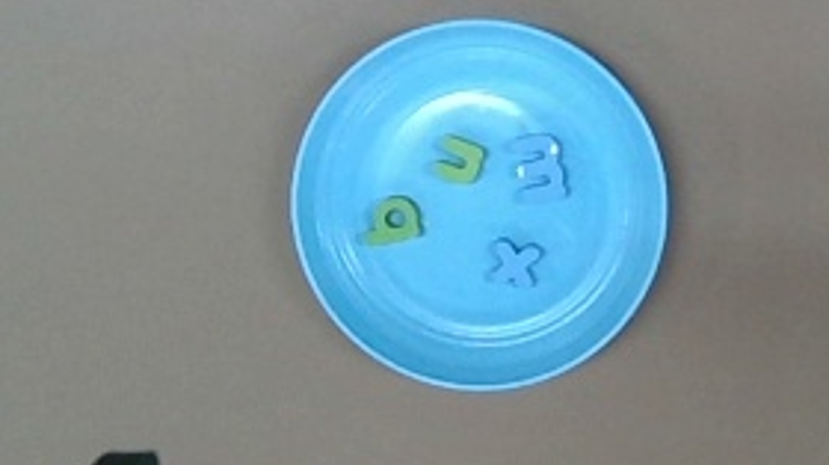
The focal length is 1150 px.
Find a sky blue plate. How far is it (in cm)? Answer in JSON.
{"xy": [481, 182], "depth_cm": 62.7}
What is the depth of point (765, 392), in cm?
63.9
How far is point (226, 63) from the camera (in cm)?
63.0
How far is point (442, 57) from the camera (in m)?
0.616
